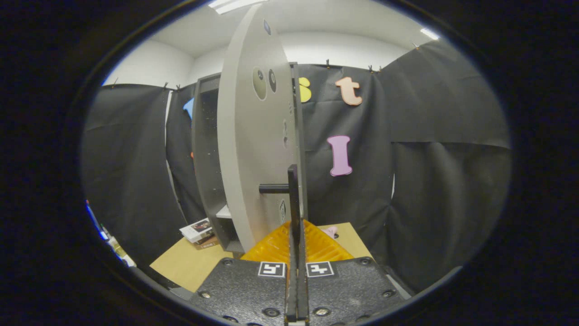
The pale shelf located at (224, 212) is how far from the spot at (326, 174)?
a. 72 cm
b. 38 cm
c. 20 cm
a. 72 cm
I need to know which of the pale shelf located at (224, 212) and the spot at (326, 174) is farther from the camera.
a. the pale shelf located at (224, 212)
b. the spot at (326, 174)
b. the spot at (326, 174)
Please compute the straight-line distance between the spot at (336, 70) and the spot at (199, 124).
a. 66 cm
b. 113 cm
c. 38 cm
b. 113 cm
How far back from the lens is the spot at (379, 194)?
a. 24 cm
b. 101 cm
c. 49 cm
b. 101 cm
